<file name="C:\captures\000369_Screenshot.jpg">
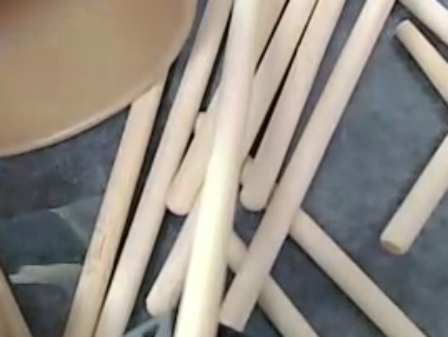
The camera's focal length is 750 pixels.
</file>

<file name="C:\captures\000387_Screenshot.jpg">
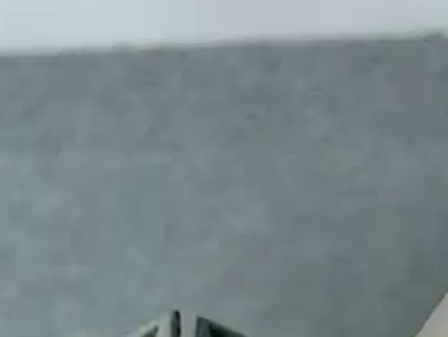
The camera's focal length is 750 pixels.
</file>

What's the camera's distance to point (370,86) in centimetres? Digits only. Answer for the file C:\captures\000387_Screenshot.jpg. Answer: 50.2
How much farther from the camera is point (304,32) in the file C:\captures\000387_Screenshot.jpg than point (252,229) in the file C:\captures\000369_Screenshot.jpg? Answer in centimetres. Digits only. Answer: 36.0
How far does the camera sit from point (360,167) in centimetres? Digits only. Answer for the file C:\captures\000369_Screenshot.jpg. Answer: 16.5
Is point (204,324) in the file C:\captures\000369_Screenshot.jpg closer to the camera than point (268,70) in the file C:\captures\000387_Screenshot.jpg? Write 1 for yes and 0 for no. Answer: 1
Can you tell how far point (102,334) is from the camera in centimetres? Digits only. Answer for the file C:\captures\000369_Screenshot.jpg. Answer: 14.4
